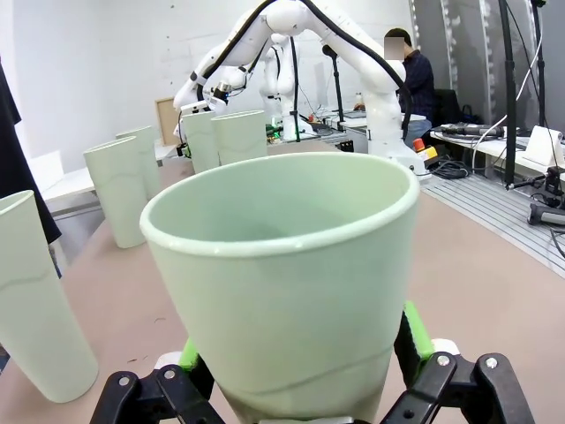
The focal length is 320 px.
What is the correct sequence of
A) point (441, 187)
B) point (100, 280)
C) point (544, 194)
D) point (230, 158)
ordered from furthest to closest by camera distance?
1. point (441, 187)
2. point (544, 194)
3. point (230, 158)
4. point (100, 280)

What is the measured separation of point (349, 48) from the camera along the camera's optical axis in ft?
2.676

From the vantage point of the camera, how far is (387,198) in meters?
0.102

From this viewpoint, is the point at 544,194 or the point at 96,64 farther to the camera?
the point at 96,64

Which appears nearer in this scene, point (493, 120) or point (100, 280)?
point (100, 280)

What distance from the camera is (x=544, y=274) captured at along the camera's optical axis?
0.857 feet

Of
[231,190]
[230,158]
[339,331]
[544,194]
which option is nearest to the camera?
[339,331]

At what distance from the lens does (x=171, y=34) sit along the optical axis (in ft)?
10.084

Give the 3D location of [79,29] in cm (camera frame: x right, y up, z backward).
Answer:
(-190.0, 174.7, -216.5)

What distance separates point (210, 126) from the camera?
2.534 ft

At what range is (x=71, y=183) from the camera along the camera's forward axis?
1.165 m

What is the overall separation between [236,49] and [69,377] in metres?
0.988

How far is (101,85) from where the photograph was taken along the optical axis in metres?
2.767

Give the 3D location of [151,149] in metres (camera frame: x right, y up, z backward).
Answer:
(-0.296, 0.153, -0.666)

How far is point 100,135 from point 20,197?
9.874ft

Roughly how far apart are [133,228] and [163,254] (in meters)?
0.431

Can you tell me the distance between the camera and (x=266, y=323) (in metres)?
0.067

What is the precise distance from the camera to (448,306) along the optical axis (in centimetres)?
25.6

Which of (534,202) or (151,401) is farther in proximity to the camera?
(534,202)

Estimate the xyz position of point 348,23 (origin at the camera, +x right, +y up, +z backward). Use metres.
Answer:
(0.185, 0.557, -0.789)

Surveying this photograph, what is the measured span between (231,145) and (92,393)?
0.376 metres

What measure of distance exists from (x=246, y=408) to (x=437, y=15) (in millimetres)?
4030

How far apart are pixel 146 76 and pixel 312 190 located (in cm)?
378.2
